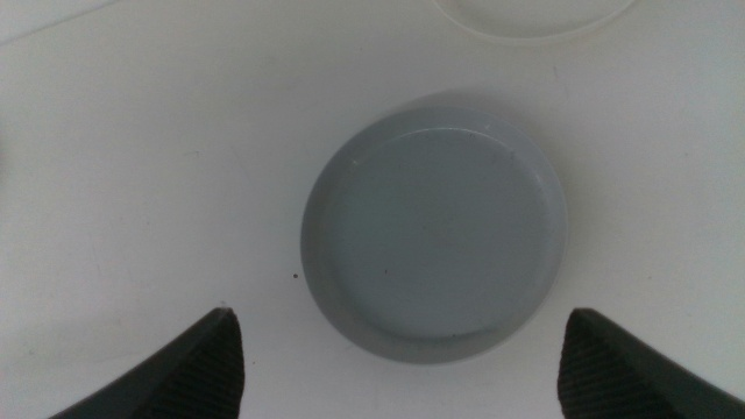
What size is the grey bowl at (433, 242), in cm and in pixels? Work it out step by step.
Physical span ≈ 18.6 cm
Edges: (302, 235), (566, 235)
Span in pixels = 566 - 302 = 264 px
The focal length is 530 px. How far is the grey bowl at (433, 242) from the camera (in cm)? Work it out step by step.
Distance from the camera = focal length × physical span / span in pixels = 530 × 18.6 / 264 = 37.3 cm
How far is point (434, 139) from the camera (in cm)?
40.3
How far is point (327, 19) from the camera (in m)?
0.473
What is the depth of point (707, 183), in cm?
34.1
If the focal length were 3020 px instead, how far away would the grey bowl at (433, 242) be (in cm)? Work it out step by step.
Distance from the camera = focal length × physical span / span in pixels = 3020 × 18.6 / 264 = 212.8 cm
